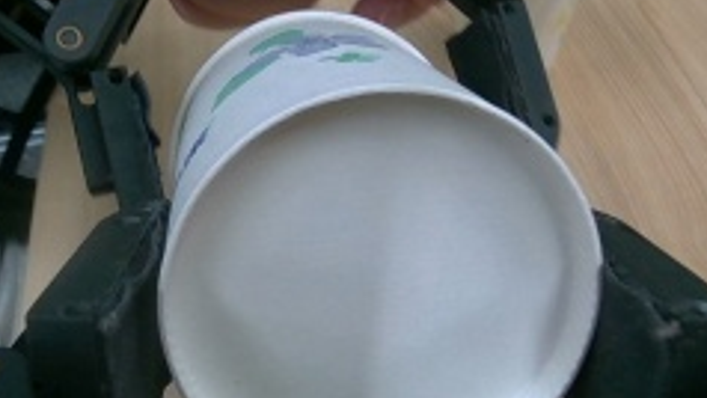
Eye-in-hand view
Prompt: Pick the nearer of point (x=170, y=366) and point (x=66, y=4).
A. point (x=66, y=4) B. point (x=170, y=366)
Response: B

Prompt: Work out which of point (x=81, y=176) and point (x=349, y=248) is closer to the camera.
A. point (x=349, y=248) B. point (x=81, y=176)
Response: A

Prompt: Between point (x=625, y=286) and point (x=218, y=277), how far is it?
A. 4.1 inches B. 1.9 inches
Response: B

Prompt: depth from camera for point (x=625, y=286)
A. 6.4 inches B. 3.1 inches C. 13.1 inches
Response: B

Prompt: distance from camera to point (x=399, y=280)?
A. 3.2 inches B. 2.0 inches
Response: A

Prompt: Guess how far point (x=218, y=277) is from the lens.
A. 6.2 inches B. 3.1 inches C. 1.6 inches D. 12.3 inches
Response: B

